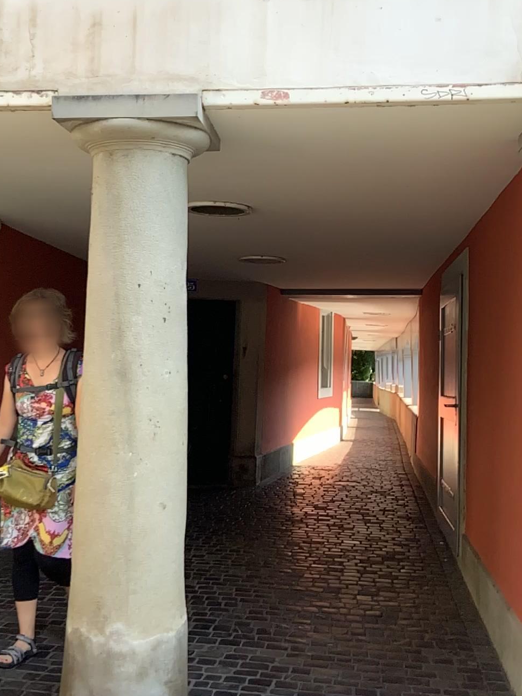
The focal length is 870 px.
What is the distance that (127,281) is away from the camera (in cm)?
293

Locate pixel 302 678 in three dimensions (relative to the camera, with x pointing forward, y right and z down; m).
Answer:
(3.67, 0.17, 1.38)

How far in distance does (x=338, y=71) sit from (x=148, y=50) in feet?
2.14

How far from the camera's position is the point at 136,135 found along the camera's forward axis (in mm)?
2913

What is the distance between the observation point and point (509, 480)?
4.03 meters

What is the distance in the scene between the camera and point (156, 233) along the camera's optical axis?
9.67 feet

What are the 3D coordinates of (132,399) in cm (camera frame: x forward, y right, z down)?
(291, -43, 17)

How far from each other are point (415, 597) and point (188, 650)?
4.88ft

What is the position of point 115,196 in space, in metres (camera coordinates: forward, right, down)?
(2.94, -0.49, -0.51)

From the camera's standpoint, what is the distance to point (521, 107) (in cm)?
285

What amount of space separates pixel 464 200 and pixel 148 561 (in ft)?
8.14

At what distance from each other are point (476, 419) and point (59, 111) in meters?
3.07

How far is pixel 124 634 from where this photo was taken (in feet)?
9.45

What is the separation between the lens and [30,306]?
3864 mm

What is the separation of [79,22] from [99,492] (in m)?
1.62

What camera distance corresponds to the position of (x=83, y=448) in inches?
122

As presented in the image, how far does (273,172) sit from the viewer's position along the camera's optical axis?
382 centimetres
